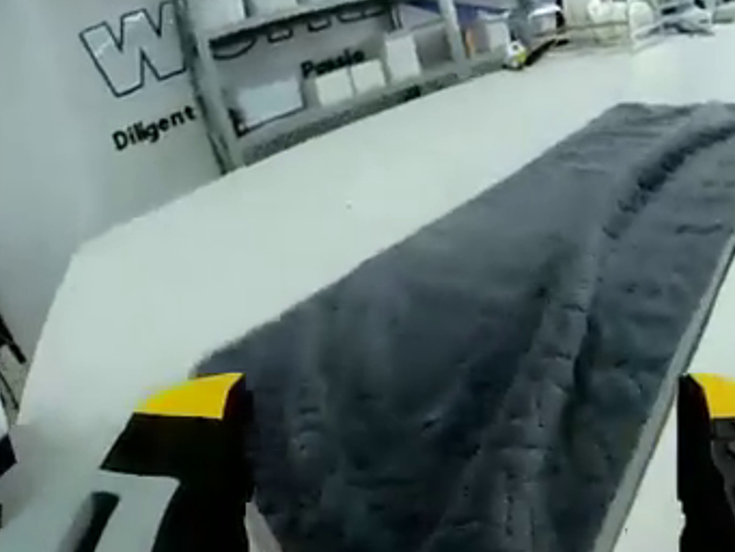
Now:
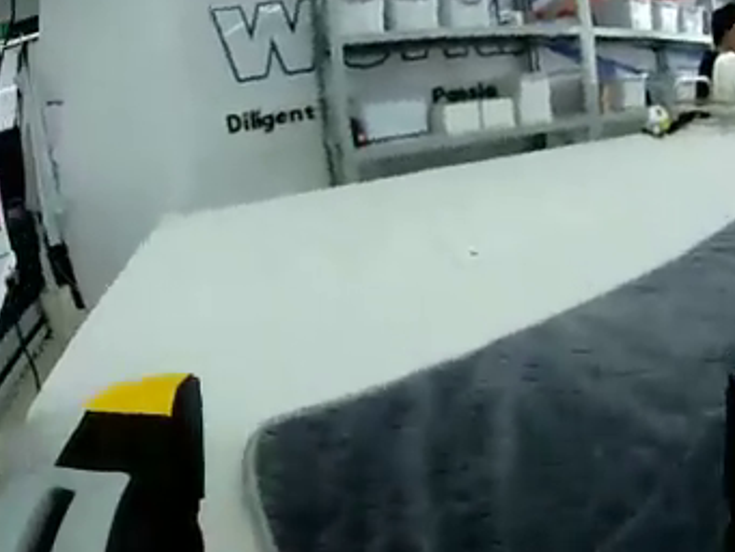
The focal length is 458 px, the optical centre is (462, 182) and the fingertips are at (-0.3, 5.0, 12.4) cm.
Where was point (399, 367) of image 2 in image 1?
[294, 299]
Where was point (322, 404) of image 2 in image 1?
[238, 338]
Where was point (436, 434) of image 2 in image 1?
[326, 336]
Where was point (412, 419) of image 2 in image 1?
[306, 330]
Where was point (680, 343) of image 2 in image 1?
[516, 233]
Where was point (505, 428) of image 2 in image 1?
[378, 321]
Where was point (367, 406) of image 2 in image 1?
[271, 330]
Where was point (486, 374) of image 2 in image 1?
[360, 284]
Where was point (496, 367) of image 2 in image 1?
[369, 279]
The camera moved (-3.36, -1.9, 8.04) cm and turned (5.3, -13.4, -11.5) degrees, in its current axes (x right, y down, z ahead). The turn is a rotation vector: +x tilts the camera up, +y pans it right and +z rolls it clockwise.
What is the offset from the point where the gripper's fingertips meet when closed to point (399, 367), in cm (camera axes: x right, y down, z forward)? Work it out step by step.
In image 1: (294, 299)
Lens distortion: too large to triangulate
Depth by eye ≈ 31.6 cm
Right of the camera ≈ -4.6 cm
Down from the camera ≈ 13.7 cm
From the fingertips = (right, down, depth) - fingertips = (-4.6, 13.7, 31.6) - (-0.3, 5.0, 12.4) = (-4.3, 8.7, 19.2) cm
Would the fingertips close on that exact spot? no
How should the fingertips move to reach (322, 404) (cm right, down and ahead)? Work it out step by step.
In image 1: (238, 338)
Lens distortion: too large to triangulate
Depth by eye ≈ 26.4 cm
Right of the camera ≈ -9.1 cm
Down from the camera ≈ 14.5 cm
From the fingertips = (right, down, depth) - fingertips = (-9.1, 14.5, 26.4) - (-0.3, 5.0, 12.4) = (-8.8, 9.5, 14.0) cm
Would the fingertips close on that exact spot? no
